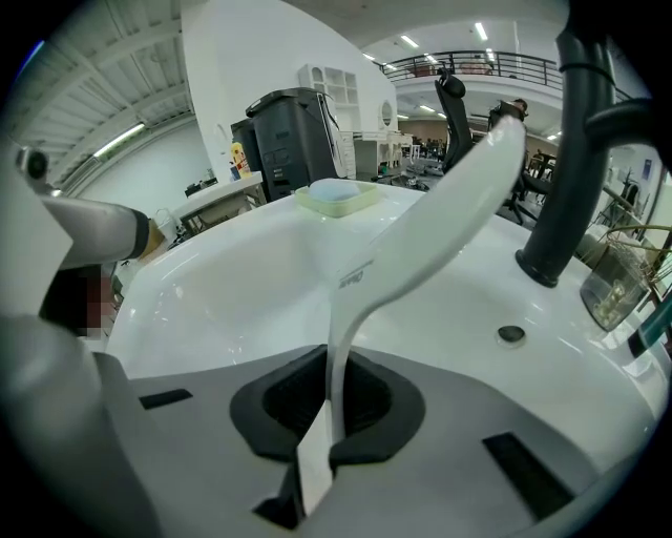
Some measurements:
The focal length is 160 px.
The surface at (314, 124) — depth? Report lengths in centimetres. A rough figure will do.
Somewhere near 96 centimetres.
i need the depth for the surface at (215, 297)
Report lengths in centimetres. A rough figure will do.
14 centimetres from the camera.
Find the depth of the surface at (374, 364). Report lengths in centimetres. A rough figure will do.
Depth: 7 centimetres.
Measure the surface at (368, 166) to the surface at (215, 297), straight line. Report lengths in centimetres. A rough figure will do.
Somewhere around 325 centimetres.
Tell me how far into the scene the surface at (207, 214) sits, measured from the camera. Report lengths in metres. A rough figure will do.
Maybe 0.68 metres.
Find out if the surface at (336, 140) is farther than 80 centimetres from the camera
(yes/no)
Yes.
